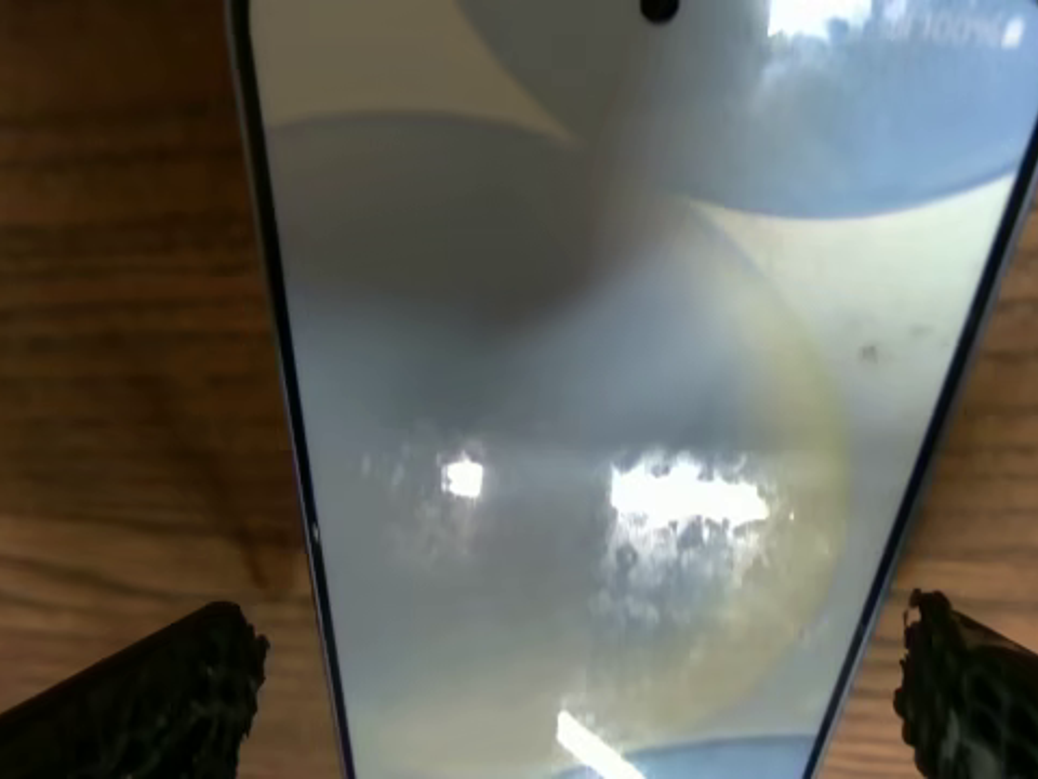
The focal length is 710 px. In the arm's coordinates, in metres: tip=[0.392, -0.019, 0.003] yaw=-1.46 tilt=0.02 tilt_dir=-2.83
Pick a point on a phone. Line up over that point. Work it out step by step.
Phone: pixel (641, 217)
Spot straight below the gripper: (581, 603)
Gap right in the image ≈ 0.006 m
Gap up in the image ≈ 0.056 m
Image right, in the arm's axes = (cos(yaw), sin(yaw)) = (cos(-1.46), sin(-1.46)) = (0.111, -0.994)
Image up, in the arm's axes = (-sin(yaw), cos(yaw)) = (0.994, 0.111)
Move = gap right × image right + gap up × image up = 0.006 × (0.111, -0.994) + 0.056 × (0.994, 0.111) = (0.056, 0.000) m
Target = tip + move = (0.392, -0.019) + (0.056, 0.000) = (0.448, -0.019) m
Length of the move = √(0.056² + 0.000²) = 0.056 m
Already lined up (within 0.02 m)? 0.056 ≥ 0.02, so no
